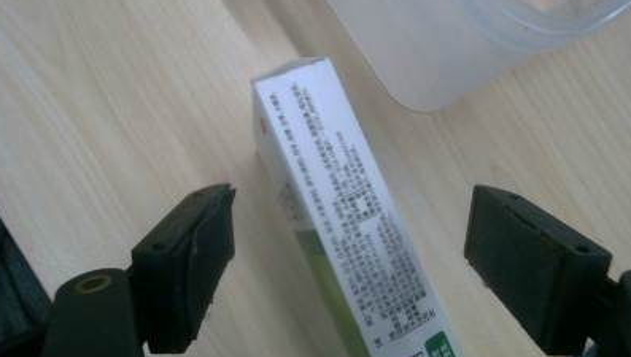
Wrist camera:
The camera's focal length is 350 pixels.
Looking at this photo, what's the depth of the small carton near x=339, y=211 (centimetres)? Round it.
Answer:
11 centimeters
Could you tell me how far apart point x=34, y=100 and the small carton near x=339, y=211 really are (centimetres)? Round it.
Answer:
19 centimeters
What's the straight distance from point x=563, y=24 over to point x=463, y=156 (centimetres)? Round it.
Answer:
11 centimeters
Which lies at the greater depth: point x=563, y=24 or point x=172, y=161?
Answer:
point x=172, y=161
Estimate the true distance between point x=172, y=161 and point x=337, y=235. (in centimetres) Round it.
Answer:
13 centimeters
Looking at this photo, what's the depth of point x=232, y=184 (centimetres)? Round it.
Answer:
20 centimeters
Using depth, how far is point x=232, y=184 from point x=191, y=254 (centimetres)? Round it.
Answer:
13 centimeters
camera to point x=191, y=254 longer than camera to point x=34, y=100? Reply YES or NO.
Answer:
NO
